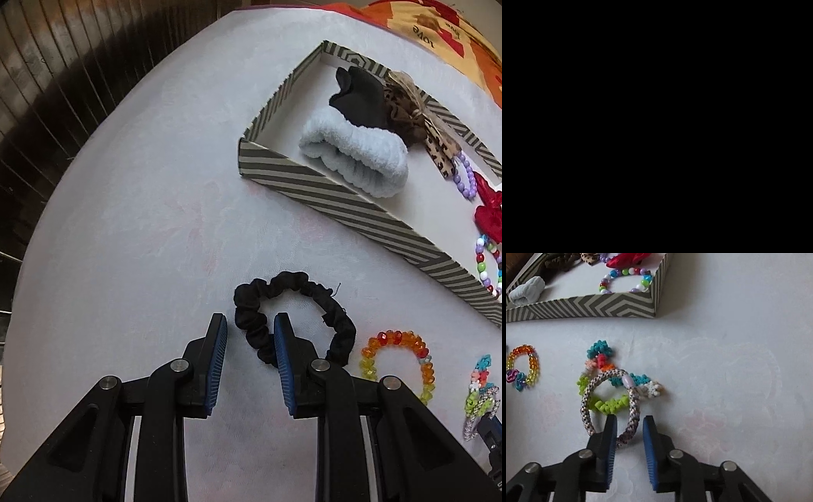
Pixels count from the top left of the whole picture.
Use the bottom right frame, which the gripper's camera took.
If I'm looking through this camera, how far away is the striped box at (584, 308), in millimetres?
170 mm

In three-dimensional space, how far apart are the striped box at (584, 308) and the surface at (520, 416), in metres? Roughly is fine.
0.15 m

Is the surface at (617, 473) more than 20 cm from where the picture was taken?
no

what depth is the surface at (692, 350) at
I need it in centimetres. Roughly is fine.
15 cm

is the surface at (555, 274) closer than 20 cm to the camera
no

